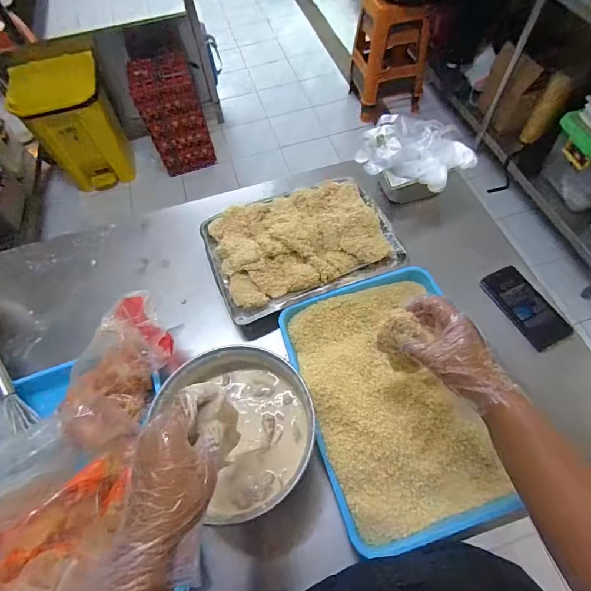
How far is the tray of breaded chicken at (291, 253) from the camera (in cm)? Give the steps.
Edges: (213, 278), (382, 212)
True size across the line of sight: about 37.3 cm
Size in pixels = sqrt((382 - 213)^2 + (278 - 212)^2) = 181 px
Focal length: about 370 px
Depth = focal length * true size / size in pixels = 370 * 37.3 / 181 = 76.2 cm
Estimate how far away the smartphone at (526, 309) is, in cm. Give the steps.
Edges: (494, 272), (558, 342)
True size across the line of sight: about 17.9 cm
Size in pixels = sqrt((558 - 494)^2 + (342 - 272)^2) = 95 px
Depth = focal length * true size / size in pixels = 370 * 17.9 / 95 = 69.7 cm
